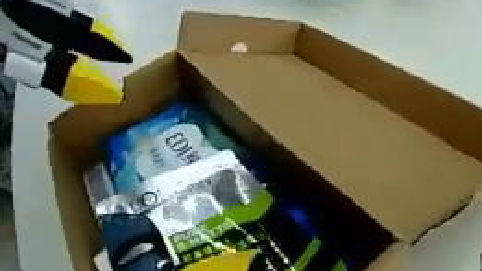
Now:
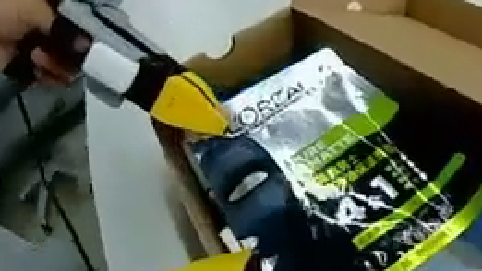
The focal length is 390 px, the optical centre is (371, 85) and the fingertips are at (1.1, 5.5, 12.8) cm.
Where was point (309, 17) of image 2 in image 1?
[188, 63]
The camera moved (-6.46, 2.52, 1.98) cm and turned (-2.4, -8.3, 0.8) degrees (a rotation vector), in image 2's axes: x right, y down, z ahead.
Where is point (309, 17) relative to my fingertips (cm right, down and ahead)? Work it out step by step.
Same point in image 1: (188, 63)
Lens distortion: too large to triangulate
Depth: about 32.7 cm
Right of the camera = (x - centre x) * depth / focal length = (309 - 371) * 32.7 / 390 = -5.2 cm
Down from the camera = (y - centre y) * depth / focal length = (17 - 85) * 32.7 / 390 = -5.7 cm
From the fingertips = (right, down, depth) - fingertips = (-5.2, -5.7, 32.7) - (1.1, 5.5, 12.8) = (-6.3, -11.2, 19.9) cm
Between the fingers? no
